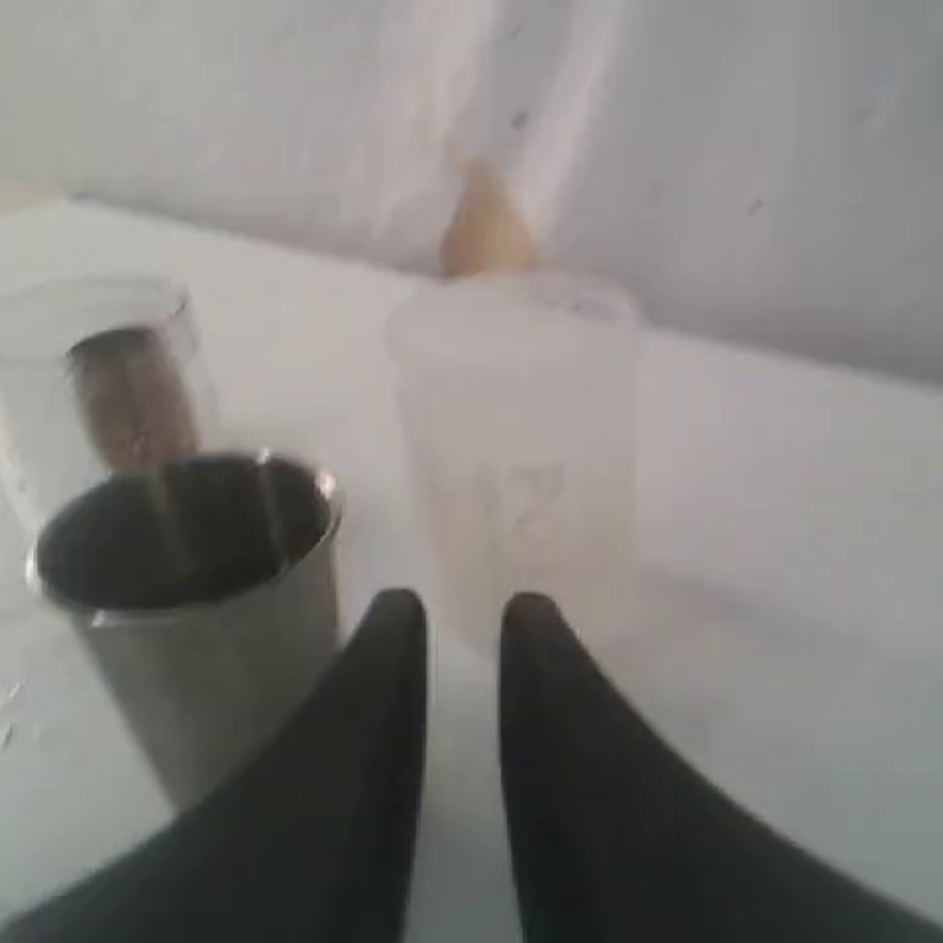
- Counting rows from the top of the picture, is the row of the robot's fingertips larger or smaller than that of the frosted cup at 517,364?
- larger
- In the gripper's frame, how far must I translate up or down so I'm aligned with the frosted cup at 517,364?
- down by 0.9 in
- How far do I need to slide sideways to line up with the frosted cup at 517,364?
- right by 1.0 in
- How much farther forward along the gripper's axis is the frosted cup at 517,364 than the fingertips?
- 8.9 in
